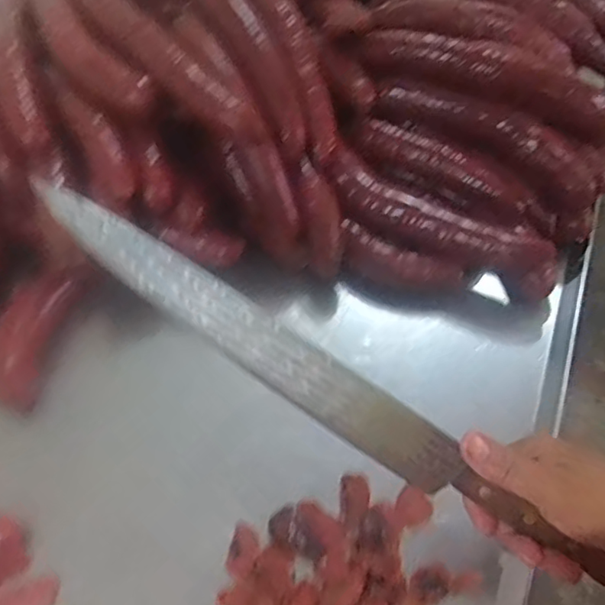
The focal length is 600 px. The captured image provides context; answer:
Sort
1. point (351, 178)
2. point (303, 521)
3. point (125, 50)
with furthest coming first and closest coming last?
1. point (351, 178)
2. point (125, 50)
3. point (303, 521)

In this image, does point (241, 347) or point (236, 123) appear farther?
point (236, 123)

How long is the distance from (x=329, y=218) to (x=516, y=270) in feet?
0.56

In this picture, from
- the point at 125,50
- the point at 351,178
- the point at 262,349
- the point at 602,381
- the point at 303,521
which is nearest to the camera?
the point at 262,349

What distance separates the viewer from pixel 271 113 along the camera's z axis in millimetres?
519

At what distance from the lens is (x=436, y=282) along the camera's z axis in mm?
552

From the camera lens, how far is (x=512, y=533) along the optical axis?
13.89 inches

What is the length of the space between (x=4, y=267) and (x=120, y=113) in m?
0.17

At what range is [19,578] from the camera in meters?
0.45

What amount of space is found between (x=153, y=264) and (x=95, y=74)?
26.8cm

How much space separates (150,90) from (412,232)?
0.26 m

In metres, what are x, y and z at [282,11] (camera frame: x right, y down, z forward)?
(-0.018, -0.264, 0.539)

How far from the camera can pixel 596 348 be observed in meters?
1.56

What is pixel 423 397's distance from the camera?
53.9cm

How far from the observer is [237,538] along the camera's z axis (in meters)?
0.46

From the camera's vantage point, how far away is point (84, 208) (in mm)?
323

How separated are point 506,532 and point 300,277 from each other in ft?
0.94

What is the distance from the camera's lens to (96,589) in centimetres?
45.5

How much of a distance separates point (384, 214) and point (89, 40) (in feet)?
0.99

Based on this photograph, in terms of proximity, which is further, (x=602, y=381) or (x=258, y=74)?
(x=602, y=381)

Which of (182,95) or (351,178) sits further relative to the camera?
(351,178)

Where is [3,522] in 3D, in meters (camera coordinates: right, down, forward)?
(-0.225, 0.166, 0.460)

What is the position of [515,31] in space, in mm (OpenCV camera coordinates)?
(224, -286, 620)
